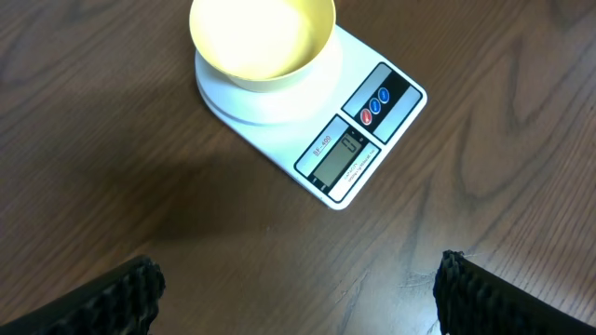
Need depth of point [277, 182] from the camera.
A. 297 mm B. 172 mm C. 100 mm
A
Tell me the distance from the camera to point [332, 283].
A. 275 mm B. 161 mm
A
Point [295, 281] — depth?
A. 276 mm B. 134 mm
A
Can you tell how far point [265, 229] is from the camera?
A. 619 mm B. 61 mm C. 287 mm D. 133 mm
C
Work out how far point [71, 181] is from the camera's viewpoint.
A. 444 mm B. 300 mm
B
distance point [71, 181] and point [408, 254]
A. 685 mm B. 1392 mm C. 337 mm
C
What's the distance to point [408, 254] from the camera position?
A. 896 mm B. 280 mm C. 1602 mm D. 501 mm
B
